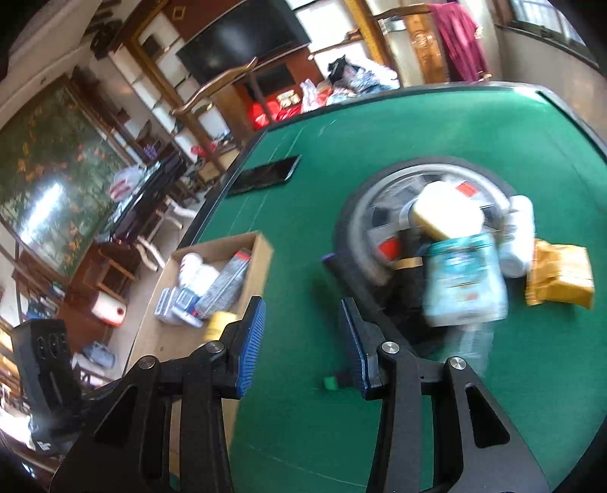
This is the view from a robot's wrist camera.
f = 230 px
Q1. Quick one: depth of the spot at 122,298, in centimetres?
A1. about 202.1 cm

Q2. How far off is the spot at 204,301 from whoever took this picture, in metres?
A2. about 0.251 m

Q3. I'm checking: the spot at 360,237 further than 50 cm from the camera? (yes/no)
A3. no

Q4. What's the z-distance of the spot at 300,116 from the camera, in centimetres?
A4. about 56.1 cm

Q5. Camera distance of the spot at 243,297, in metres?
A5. about 0.223 m

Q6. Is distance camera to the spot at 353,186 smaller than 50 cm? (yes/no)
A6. yes

